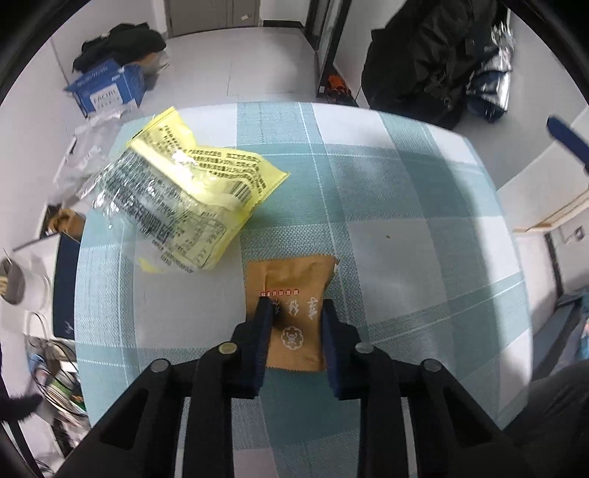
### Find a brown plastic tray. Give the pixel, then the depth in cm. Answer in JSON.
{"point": null, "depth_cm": null}

### Check: the crumpled yellow bag located at 183,194 nearer than 30 cm to camera? Answer in JSON.
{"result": true}

### Can you tell if pixel 346,81 is more than 40 cm away from the camera? Answer in JSON.
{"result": true}

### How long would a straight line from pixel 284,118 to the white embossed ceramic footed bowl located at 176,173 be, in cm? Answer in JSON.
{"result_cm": null}

### For the log: distance between the tabletop located at 405,205 and pixel 245,274, in cm? Answer in JSON.
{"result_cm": 13.4}

### The brown packet located at 294,313 — depth, in cm? Answer in JSON.
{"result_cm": 11.3}

